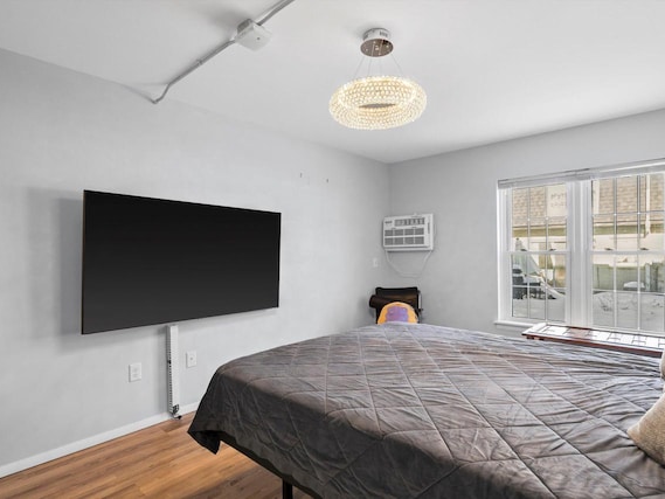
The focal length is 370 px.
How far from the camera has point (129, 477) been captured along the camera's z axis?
2.21m

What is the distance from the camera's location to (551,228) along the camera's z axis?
147 inches

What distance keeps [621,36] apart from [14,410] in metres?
4.13

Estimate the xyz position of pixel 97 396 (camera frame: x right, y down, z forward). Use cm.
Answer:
(-161, 102, 262)

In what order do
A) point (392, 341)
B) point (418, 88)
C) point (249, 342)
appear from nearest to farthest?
point (418, 88) → point (392, 341) → point (249, 342)

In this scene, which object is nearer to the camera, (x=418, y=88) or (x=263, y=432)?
(x=263, y=432)

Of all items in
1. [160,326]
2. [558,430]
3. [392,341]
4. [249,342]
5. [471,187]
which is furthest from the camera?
[471,187]

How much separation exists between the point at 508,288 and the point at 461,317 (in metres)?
0.62

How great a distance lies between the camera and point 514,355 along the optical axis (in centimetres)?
194

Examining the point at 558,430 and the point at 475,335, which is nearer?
the point at 558,430

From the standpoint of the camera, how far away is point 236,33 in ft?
6.65

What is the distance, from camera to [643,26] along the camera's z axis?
1.90 m

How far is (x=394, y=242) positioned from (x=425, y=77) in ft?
8.05

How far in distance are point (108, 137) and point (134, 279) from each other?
3.37 feet

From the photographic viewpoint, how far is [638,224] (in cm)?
324

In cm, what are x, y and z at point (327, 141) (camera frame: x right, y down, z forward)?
(-5, -117, 403)

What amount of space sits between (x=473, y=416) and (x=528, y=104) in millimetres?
2668

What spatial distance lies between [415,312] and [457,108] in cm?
225

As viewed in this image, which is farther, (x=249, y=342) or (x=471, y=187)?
(x=471, y=187)

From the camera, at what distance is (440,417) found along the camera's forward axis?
1.26 m

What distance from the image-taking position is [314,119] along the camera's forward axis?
335 centimetres

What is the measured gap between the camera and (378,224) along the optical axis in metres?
4.80

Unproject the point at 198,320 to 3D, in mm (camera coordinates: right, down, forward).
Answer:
(-1111, 593, 3126)
